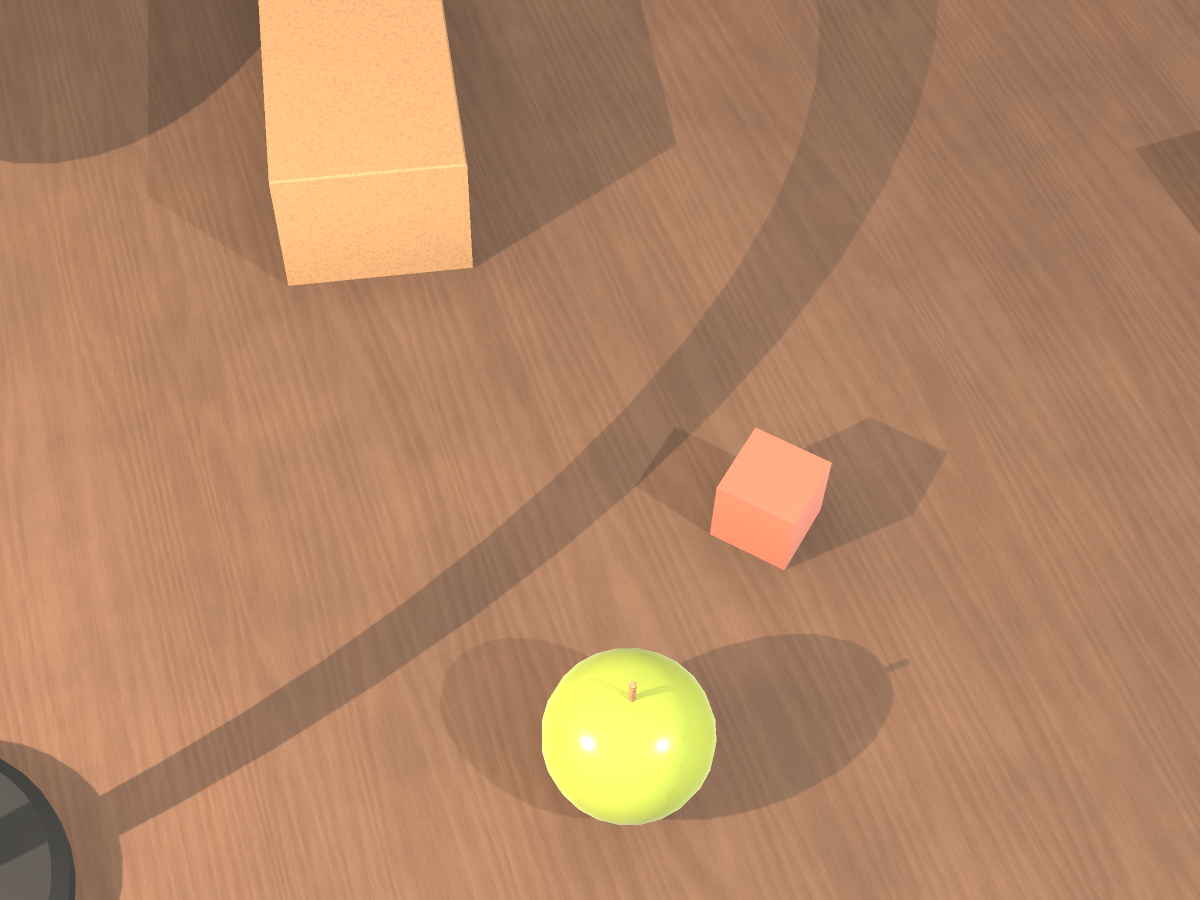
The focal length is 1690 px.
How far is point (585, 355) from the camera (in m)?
0.71
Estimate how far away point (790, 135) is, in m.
0.79
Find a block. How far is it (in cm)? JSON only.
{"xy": [769, 498], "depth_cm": 63.4}
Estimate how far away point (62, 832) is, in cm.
57.2
